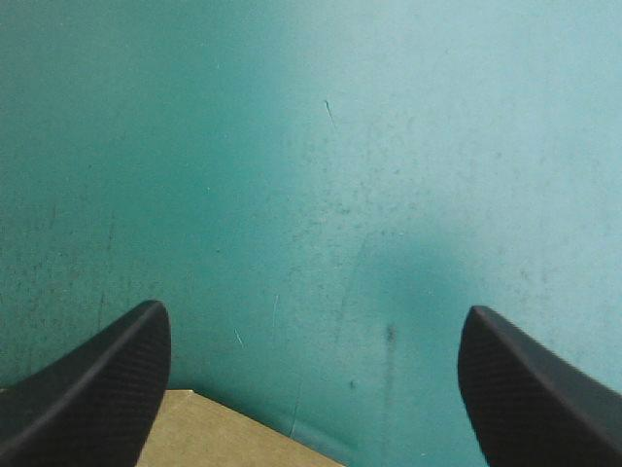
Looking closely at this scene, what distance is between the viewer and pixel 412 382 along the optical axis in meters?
0.280

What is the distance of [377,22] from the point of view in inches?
11.71

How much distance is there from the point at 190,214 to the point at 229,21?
0.429 feet

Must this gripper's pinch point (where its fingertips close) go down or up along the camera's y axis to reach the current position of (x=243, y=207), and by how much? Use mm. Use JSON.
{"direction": "up", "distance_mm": 34}

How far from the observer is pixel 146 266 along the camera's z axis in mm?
325

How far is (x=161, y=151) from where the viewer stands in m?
0.327

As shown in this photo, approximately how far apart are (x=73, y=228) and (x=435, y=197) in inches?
9.74

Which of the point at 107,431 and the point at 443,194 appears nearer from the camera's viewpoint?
the point at 107,431

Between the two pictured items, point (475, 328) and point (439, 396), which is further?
point (439, 396)

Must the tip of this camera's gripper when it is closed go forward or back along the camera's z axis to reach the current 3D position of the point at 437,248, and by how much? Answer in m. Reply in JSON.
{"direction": "forward", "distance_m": 0.159}

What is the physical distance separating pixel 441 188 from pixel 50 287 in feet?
0.902

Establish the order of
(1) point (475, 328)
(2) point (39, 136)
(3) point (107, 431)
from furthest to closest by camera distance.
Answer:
(2) point (39, 136), (1) point (475, 328), (3) point (107, 431)

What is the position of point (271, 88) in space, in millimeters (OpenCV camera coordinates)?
(-25, -80, 311)

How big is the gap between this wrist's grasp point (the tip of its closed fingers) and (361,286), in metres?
0.171

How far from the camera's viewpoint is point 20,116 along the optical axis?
0.356 meters

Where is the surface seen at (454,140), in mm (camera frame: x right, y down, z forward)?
(85, -41, 283)

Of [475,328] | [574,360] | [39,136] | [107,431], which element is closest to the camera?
[107,431]

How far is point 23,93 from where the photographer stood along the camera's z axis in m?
0.356

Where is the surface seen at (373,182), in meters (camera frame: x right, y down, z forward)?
(0.039, -0.017, 0.292)

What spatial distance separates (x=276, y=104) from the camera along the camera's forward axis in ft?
1.017

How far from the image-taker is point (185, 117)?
1.065 feet

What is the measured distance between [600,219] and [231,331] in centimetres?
22.4

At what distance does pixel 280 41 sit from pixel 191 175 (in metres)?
0.105

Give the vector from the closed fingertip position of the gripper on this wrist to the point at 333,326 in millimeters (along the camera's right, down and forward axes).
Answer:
(13, 38, 170)

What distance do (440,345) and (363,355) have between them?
4.5 cm

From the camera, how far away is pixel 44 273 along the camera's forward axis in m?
0.343

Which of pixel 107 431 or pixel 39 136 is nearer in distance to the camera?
pixel 107 431
